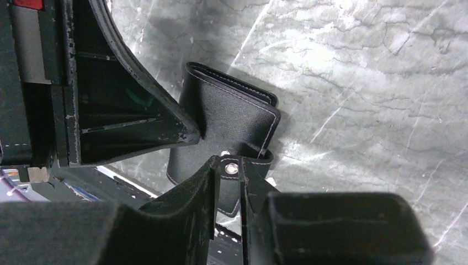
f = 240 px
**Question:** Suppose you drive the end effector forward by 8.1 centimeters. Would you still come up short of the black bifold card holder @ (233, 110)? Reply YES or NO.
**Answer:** NO

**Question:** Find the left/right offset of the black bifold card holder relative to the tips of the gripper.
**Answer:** 0.2 centimeters to the right

